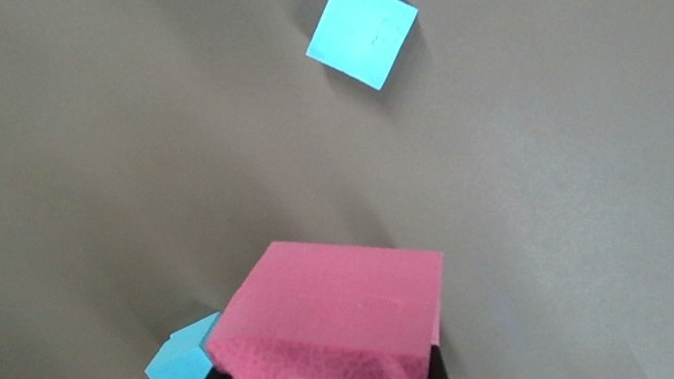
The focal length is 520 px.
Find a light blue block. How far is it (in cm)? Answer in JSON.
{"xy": [363, 28], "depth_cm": 36.0}
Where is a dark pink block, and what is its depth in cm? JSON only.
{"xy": [324, 336], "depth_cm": 13.0}
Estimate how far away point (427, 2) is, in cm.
40.7
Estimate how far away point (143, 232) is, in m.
0.48
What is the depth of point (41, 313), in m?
0.52
